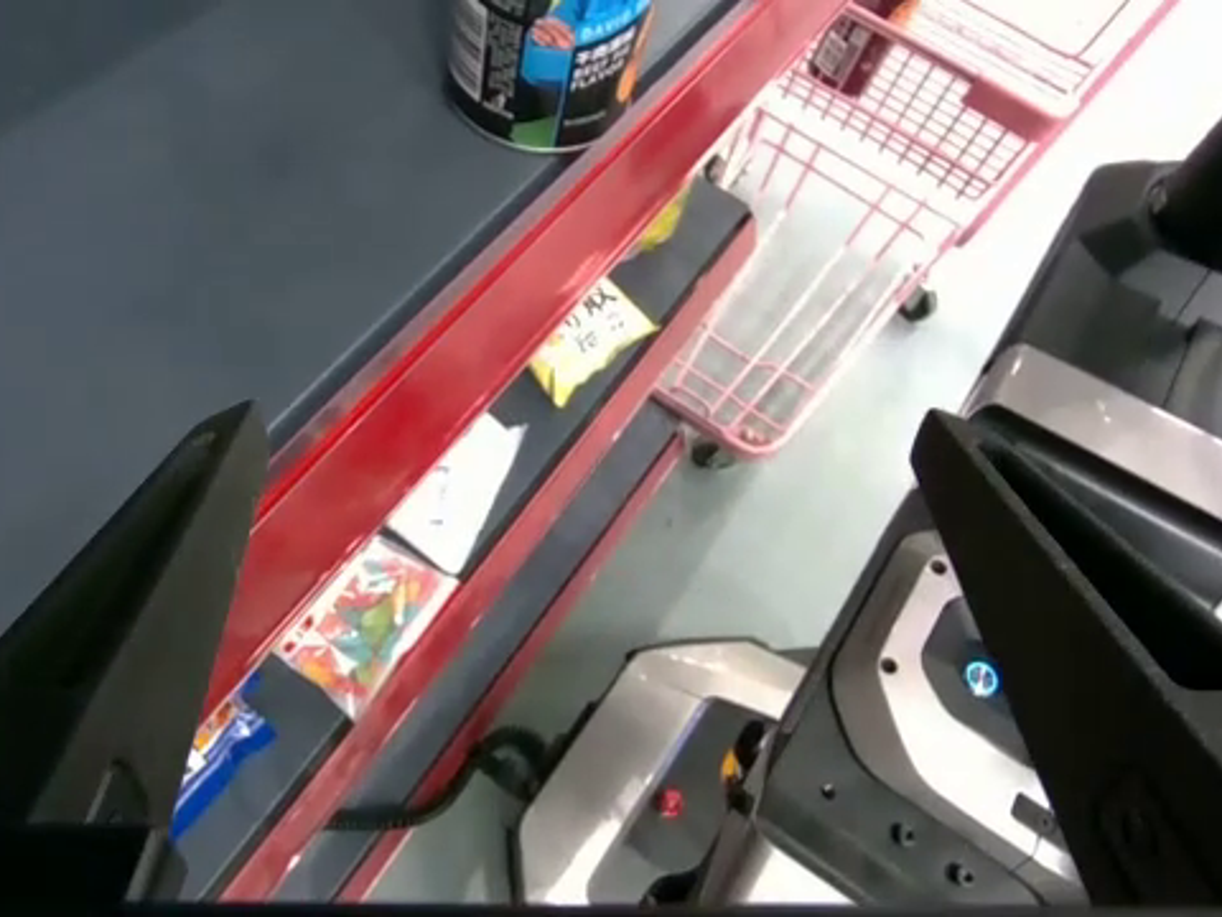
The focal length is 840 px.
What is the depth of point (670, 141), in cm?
31.3
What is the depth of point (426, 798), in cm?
97.4
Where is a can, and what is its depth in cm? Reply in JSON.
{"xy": [543, 52], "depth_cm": 25.5}
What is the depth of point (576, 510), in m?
1.142
